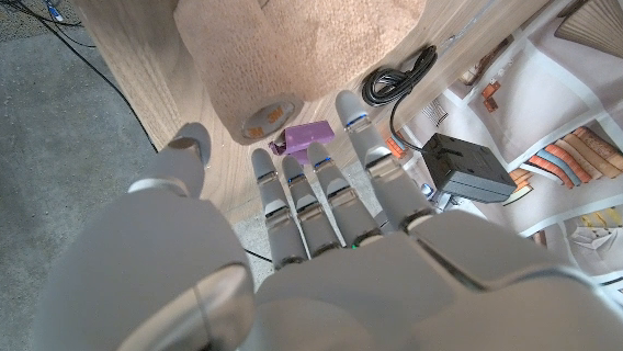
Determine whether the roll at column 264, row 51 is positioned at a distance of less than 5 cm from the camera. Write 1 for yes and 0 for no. 0
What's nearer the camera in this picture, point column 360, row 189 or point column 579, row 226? Point column 579, row 226, it seems.
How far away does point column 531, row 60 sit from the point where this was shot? Depth: 57.3 cm.
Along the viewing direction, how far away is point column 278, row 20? Depth: 16.1 cm.
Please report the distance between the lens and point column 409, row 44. Maybe 35.1 cm.
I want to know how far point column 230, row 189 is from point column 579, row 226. approx 77.9 cm
